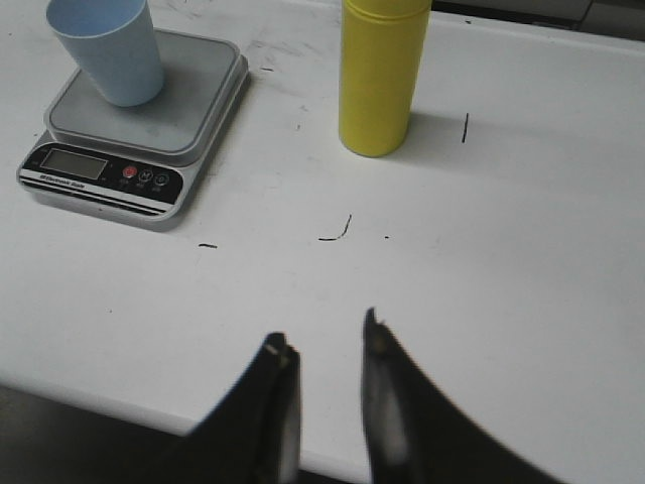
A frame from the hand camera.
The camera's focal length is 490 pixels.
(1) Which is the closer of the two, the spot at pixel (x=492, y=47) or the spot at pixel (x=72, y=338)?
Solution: the spot at pixel (x=72, y=338)
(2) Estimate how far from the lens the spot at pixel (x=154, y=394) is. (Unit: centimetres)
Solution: 34.7 centimetres
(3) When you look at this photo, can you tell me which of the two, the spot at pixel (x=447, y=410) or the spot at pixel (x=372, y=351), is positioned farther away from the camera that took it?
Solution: the spot at pixel (x=372, y=351)
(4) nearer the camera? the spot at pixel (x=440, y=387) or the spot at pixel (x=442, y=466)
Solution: the spot at pixel (x=442, y=466)
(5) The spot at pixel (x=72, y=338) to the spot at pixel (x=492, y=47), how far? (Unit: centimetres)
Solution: 48.4 centimetres
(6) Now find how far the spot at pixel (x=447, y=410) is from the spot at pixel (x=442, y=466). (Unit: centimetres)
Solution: 1.4 centimetres
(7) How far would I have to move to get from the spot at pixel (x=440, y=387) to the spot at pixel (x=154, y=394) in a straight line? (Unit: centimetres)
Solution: 19.9 centimetres
